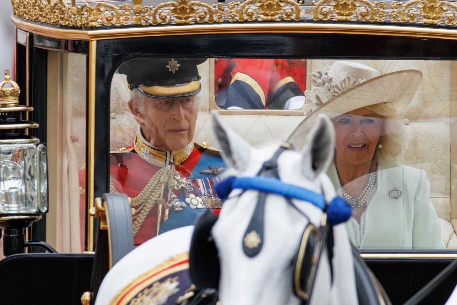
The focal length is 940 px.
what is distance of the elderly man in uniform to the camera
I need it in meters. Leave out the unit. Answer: 2.8
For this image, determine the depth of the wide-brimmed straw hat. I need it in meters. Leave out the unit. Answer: 2.7
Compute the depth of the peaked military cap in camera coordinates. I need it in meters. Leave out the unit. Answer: 2.7
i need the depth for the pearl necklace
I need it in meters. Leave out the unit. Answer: 2.7
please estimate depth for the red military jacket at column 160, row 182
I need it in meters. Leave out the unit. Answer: 2.7
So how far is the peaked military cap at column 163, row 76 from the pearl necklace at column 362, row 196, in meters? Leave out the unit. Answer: 0.7
